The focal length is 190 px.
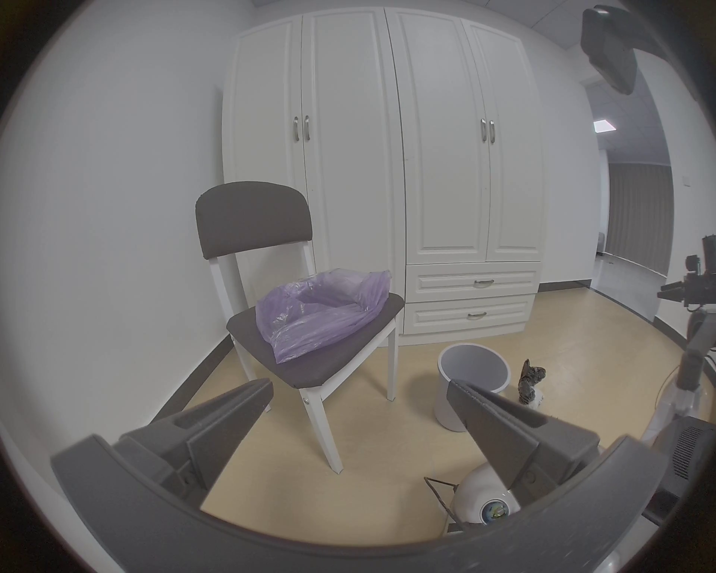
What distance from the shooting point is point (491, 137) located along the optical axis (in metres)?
0.606

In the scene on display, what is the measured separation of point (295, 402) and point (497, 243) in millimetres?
1137

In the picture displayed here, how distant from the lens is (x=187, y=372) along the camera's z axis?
0.669m

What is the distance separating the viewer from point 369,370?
0.852m

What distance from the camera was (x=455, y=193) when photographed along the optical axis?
2.344 feet

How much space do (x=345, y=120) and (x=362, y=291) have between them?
27.31 inches

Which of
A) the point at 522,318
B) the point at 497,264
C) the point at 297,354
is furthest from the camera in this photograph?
the point at 522,318

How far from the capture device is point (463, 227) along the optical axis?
2.514ft

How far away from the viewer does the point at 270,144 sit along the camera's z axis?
654mm

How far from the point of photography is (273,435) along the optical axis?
54.5 centimetres

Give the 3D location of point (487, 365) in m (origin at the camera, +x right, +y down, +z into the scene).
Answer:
(0.446, 0.268, 0.557)

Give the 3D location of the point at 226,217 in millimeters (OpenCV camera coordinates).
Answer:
(-351, -188, 439)

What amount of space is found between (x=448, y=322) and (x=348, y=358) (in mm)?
774

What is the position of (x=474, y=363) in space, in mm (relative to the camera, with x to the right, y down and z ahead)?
(417, 270, 599)

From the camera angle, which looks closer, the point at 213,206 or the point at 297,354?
the point at 297,354

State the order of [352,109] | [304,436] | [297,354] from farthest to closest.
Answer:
[352,109]
[304,436]
[297,354]

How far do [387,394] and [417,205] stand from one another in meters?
0.764

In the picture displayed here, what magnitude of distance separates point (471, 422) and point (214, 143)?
1393mm

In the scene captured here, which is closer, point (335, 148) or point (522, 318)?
point (335, 148)

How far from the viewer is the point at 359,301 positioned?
17.16 inches

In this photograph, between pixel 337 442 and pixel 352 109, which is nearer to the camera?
pixel 337 442

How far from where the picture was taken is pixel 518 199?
0.698 meters

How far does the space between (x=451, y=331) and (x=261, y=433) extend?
0.985 metres
